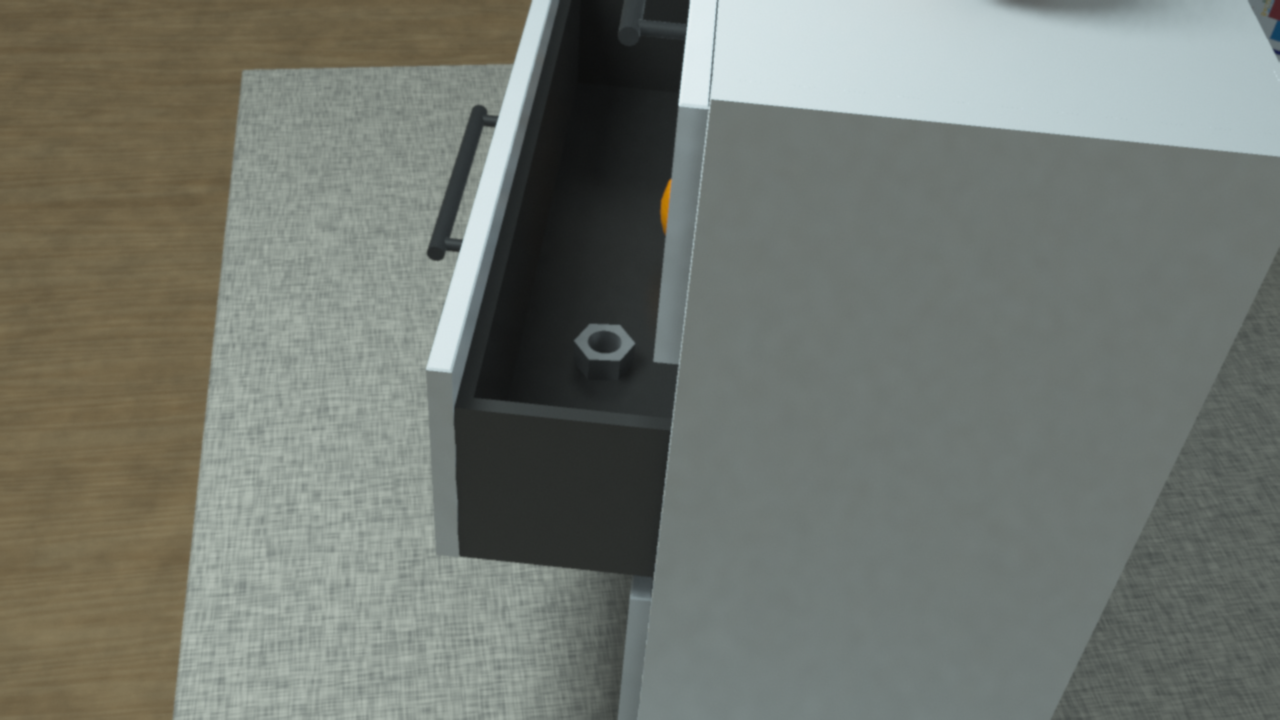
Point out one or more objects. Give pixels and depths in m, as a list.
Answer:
- nut (601, 361): 0.820 m

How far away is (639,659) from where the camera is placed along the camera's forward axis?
774 millimetres

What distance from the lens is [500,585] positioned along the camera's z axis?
0.93 metres

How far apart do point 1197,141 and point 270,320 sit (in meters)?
0.79

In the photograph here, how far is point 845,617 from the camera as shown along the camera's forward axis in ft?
2.29

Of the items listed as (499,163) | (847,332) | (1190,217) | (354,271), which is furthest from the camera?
(354,271)

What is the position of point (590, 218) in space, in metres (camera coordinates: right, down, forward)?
(-0.034, -0.098, 0.949)

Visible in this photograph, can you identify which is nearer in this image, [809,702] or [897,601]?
[897,601]

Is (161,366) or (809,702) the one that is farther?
(161,366)

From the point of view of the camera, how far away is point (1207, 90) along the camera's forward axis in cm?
52.8

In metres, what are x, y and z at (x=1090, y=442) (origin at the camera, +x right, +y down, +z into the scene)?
(0.197, 0.036, 0.600)

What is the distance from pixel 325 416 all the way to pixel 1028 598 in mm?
562

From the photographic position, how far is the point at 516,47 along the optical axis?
305.8cm

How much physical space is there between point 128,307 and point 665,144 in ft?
5.23

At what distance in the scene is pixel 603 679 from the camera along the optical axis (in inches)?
34.56

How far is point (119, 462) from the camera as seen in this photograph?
2.08 m

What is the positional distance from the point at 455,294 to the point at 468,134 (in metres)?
0.24

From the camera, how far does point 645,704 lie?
30.09 inches
